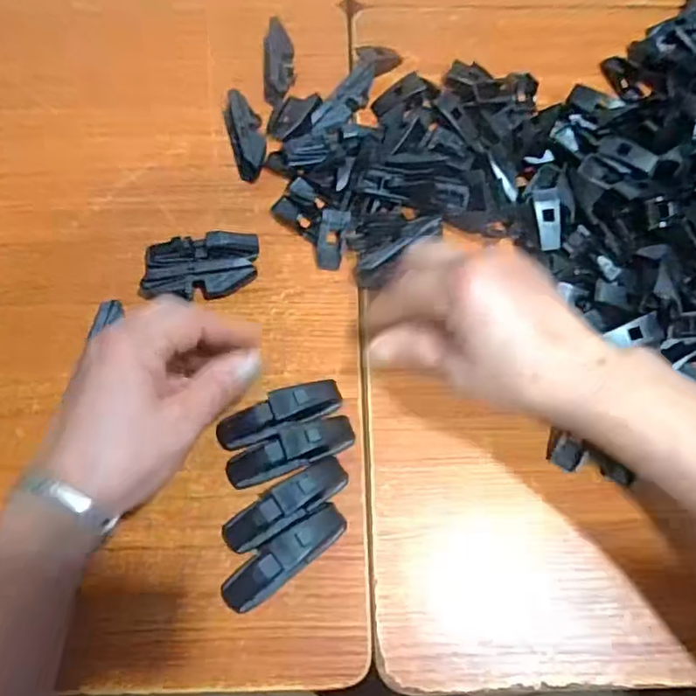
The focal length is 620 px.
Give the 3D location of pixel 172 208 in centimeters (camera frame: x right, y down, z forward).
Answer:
(-12.6, -10.0, 44.4)

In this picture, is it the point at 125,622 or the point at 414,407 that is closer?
the point at 125,622

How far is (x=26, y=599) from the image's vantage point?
255mm

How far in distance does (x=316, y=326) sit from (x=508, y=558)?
18.2cm

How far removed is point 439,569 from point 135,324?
8.31 inches

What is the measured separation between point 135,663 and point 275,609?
7.9cm

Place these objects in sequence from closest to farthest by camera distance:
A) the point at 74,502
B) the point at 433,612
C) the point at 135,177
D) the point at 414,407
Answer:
the point at 74,502 → the point at 433,612 → the point at 414,407 → the point at 135,177

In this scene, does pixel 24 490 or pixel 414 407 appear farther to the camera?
pixel 414 407

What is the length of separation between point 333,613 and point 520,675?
4.10 inches

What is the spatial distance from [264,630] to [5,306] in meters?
0.264

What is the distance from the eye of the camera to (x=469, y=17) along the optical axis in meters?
0.526

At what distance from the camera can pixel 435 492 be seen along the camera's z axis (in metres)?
0.362

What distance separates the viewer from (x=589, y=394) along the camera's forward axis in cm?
28.9

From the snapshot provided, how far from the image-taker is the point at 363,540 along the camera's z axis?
13.90 inches

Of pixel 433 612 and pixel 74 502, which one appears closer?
pixel 74 502

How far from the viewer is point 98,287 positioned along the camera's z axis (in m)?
0.411

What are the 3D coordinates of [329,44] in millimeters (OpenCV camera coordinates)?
(-15, -248, 505)

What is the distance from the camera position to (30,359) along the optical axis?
0.395m

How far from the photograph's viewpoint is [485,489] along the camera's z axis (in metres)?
0.363

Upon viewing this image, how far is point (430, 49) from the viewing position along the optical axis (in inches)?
20.01

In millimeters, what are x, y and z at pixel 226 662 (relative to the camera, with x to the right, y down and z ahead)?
(-65, 168, 330)

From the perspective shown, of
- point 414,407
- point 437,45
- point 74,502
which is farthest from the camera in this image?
point 437,45

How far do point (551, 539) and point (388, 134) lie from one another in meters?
0.292
